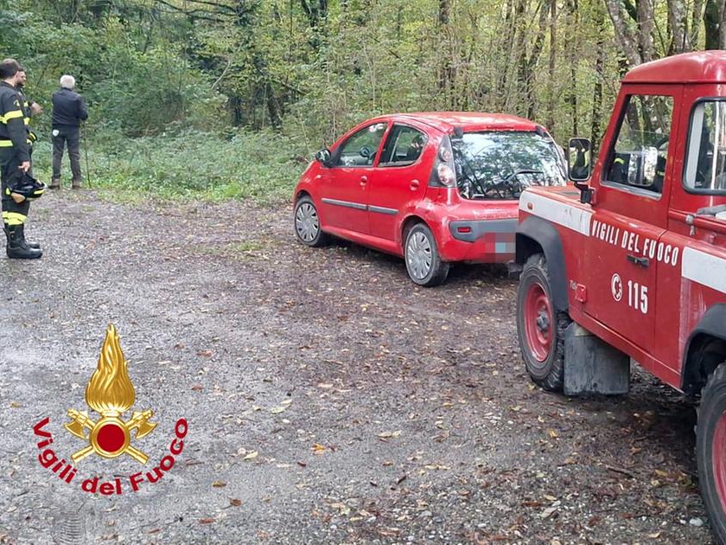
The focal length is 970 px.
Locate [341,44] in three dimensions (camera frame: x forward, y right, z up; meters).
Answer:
(18.14, -0.39, 4.27)

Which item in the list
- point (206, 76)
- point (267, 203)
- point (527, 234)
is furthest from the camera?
point (206, 76)

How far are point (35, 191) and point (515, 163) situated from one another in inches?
191

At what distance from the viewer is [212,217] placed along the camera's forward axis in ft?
46.1

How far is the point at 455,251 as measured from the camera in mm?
8888

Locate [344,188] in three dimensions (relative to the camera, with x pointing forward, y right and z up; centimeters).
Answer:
(1055, -20, 92)

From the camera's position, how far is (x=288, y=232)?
41.6 feet

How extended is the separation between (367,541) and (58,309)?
16.3 feet

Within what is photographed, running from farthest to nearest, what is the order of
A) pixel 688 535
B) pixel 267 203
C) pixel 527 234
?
1. pixel 267 203
2. pixel 527 234
3. pixel 688 535

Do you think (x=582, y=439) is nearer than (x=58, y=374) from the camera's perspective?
Yes

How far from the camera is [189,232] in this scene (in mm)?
12673

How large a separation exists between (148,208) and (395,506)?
35.9 ft

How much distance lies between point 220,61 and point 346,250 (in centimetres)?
1896

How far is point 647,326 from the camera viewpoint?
480 centimetres

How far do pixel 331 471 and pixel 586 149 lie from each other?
2.39 metres

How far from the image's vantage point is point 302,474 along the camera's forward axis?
5070 millimetres

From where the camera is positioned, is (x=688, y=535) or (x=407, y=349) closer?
(x=688, y=535)

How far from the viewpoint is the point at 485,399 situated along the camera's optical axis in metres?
6.20

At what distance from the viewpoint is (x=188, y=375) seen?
6683 millimetres

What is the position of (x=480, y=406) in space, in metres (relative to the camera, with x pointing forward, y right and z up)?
(6.07, 0.74, -0.84)

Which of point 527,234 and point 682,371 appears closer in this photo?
point 682,371

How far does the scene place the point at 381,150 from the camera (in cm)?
1002

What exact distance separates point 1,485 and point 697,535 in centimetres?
338
